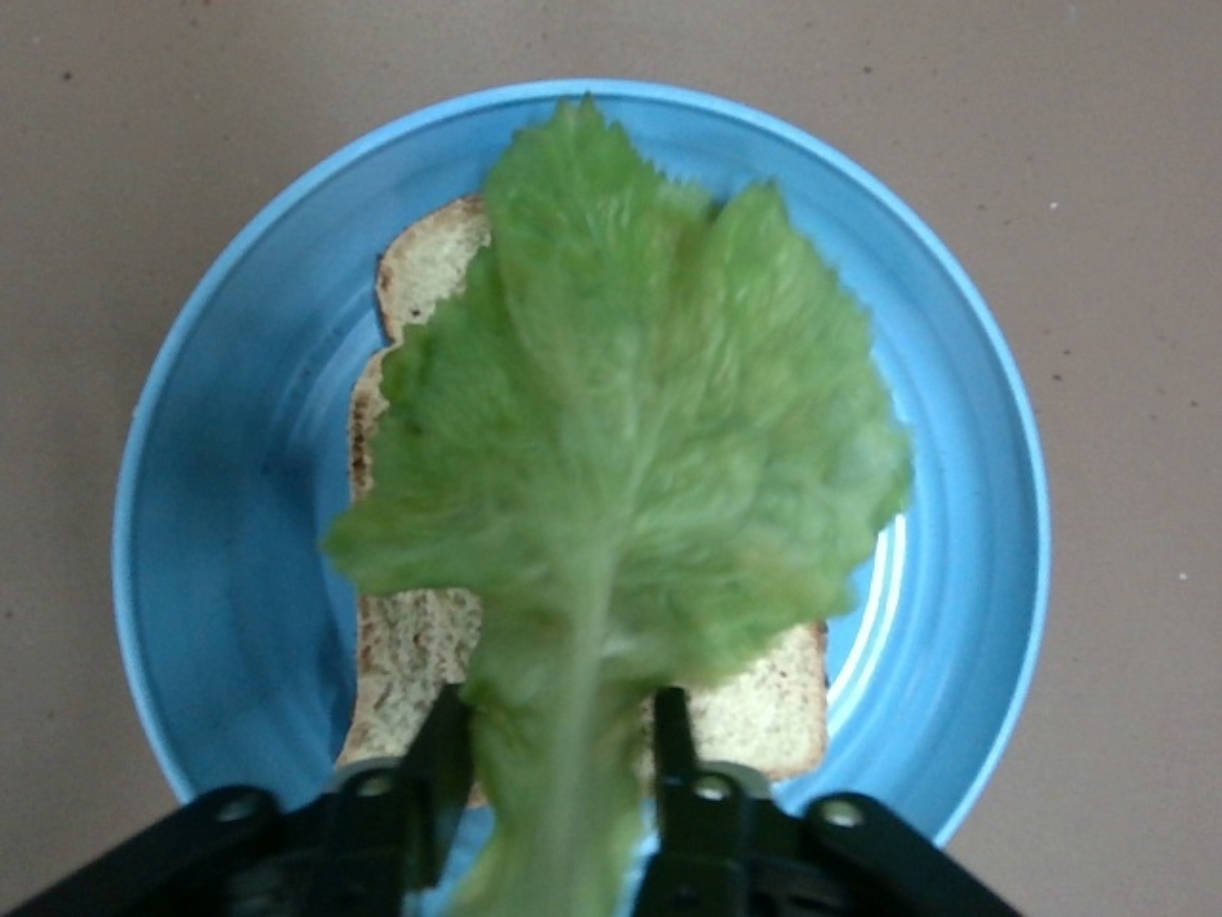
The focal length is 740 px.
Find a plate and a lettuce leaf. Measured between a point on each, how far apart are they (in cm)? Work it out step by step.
Plate: pixel (231, 606), depth ≈ 16.0 cm
Lettuce leaf: pixel (642, 444), depth ≈ 14.4 cm
Offset across the image ≈ 9.5 cm
Depth offset = 16.0 - 14.4 = 1.6 cm
Total distance = √(offset across the image² + depth offset²) = √(9.5² + 1.6²) = 9.6 cm
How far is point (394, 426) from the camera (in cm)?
15.0
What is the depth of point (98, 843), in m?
0.167
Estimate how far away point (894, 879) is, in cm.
9.4
